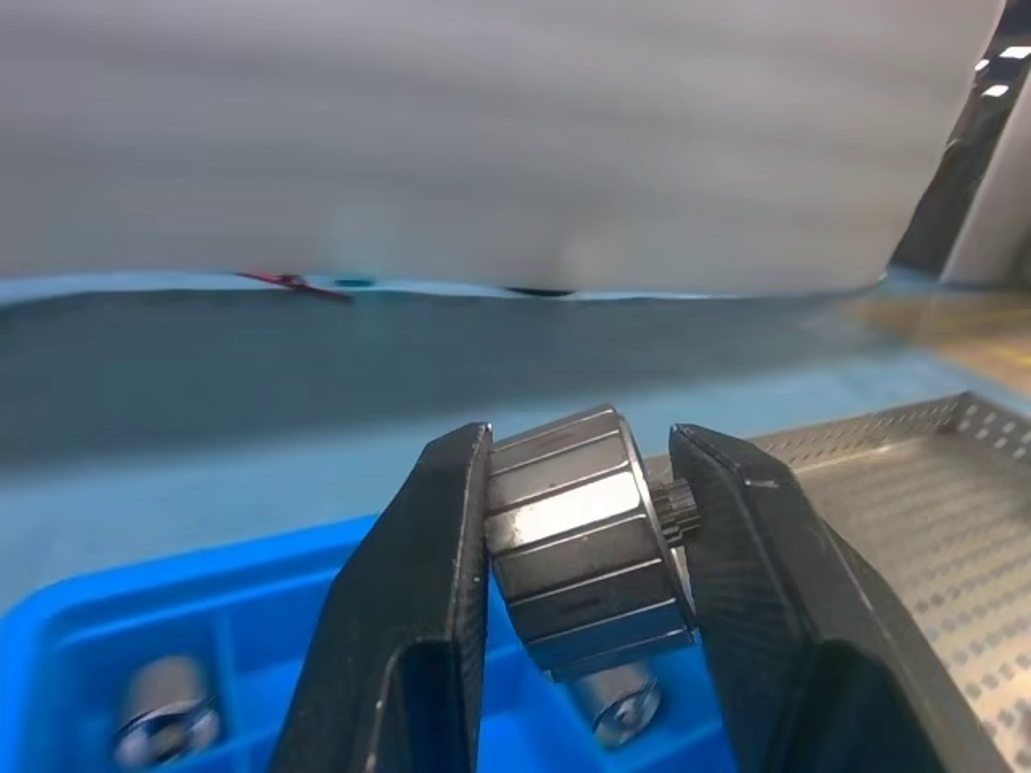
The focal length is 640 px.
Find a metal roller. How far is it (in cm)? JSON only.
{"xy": [592, 580], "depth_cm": 8.2}
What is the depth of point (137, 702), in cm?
20.4
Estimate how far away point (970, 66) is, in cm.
76.0
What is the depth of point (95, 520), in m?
0.323
